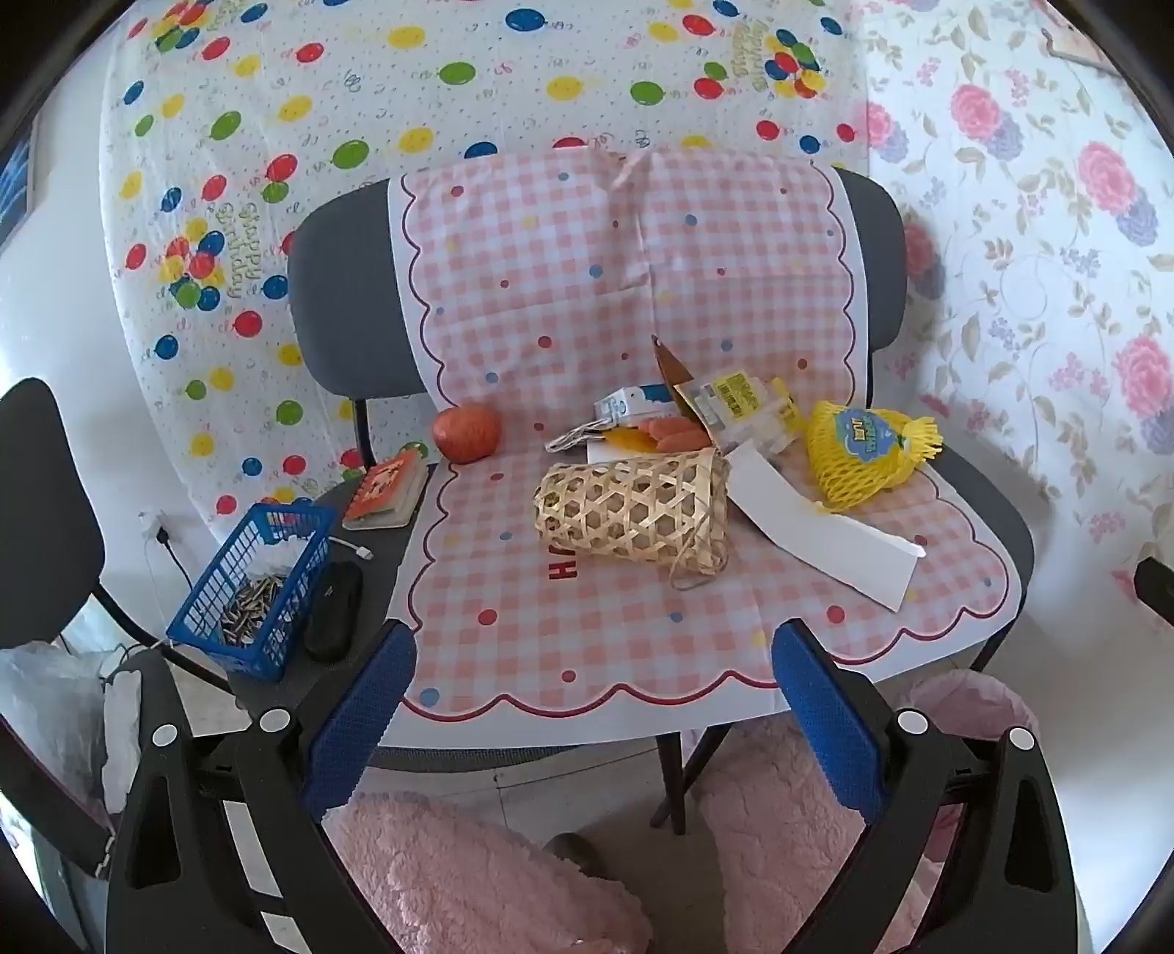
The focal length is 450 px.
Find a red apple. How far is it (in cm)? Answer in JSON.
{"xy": [467, 432], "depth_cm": 50.2}
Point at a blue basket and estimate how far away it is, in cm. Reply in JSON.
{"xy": [266, 525], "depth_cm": 36.0}
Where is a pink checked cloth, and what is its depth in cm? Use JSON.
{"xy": [540, 269], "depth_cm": 44.8}
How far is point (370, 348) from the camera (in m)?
0.473
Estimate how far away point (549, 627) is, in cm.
31.6
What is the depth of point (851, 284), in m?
0.479
